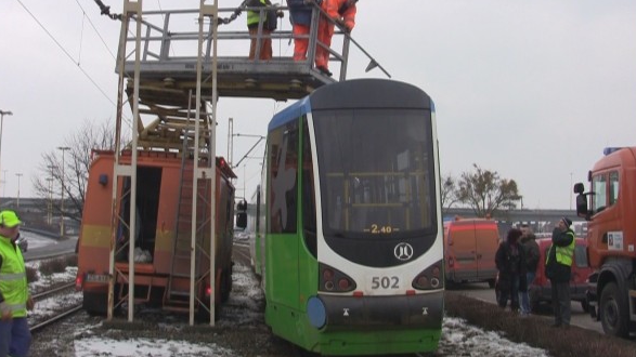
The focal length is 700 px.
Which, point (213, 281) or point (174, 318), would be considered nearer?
point (213, 281)

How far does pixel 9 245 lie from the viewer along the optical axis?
660 cm

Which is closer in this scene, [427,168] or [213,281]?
[427,168]

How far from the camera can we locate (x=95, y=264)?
1224 centimetres

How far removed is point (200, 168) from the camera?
11.6m

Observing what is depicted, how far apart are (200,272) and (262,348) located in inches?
105

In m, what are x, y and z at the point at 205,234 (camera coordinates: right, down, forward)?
(-1.99, 0.99, 12.37)

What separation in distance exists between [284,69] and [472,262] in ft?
42.0

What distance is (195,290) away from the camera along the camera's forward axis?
39.8 ft

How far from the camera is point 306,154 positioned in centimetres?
828

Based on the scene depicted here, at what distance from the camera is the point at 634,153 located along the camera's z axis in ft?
38.6

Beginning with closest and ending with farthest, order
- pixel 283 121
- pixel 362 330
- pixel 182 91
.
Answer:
pixel 362 330
pixel 283 121
pixel 182 91

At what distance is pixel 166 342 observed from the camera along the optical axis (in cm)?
1014

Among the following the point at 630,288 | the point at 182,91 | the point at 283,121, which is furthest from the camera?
the point at 182,91

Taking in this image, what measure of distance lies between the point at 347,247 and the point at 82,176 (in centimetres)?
3991

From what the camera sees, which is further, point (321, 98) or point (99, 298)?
point (99, 298)

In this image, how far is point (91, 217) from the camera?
40.3 ft

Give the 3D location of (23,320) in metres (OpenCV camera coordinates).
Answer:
(-2.87, 1.39, 6.81)

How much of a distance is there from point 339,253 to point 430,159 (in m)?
1.60

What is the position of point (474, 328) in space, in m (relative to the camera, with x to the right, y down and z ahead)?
(2.64, 2.54, 11.86)

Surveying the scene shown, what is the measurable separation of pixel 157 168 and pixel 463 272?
12782mm

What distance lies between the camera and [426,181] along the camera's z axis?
27.0 feet

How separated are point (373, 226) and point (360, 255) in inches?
15.0
